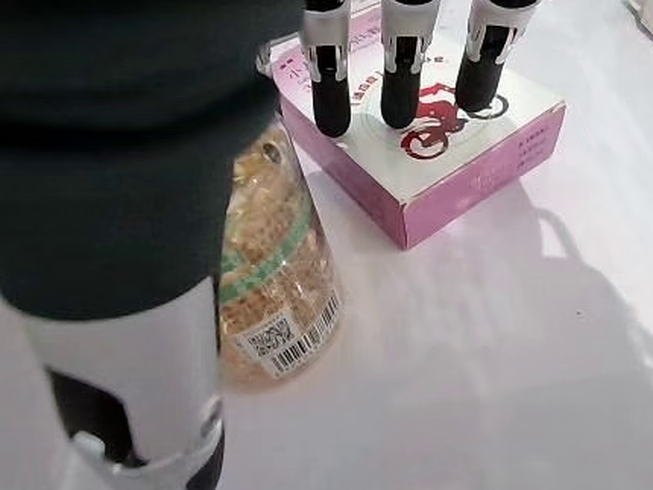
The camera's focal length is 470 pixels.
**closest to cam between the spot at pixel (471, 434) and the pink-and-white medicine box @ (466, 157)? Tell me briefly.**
The spot at pixel (471, 434) is closer.

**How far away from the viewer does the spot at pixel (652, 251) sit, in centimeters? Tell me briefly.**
About 12.0 cm from the camera.

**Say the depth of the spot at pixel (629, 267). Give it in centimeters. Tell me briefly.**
Roughly 11.9 cm.

